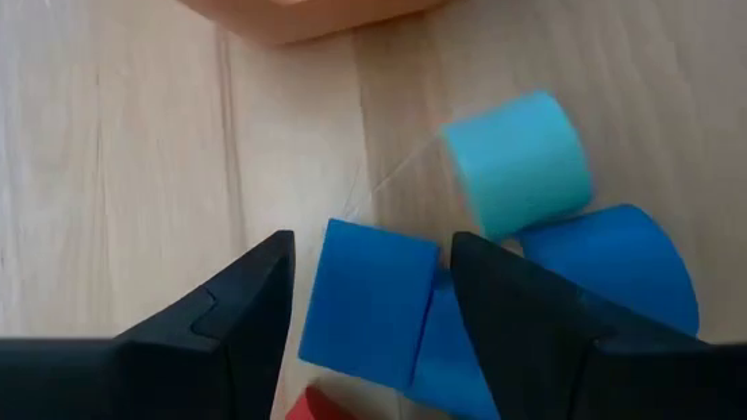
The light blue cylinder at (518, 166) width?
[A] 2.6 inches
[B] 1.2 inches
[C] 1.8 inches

B

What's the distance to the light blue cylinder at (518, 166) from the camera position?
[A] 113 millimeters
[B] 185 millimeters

A

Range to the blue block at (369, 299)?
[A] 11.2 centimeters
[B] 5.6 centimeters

A

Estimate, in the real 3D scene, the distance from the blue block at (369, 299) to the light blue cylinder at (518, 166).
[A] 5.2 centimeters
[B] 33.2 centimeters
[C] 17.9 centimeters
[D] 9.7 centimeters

A

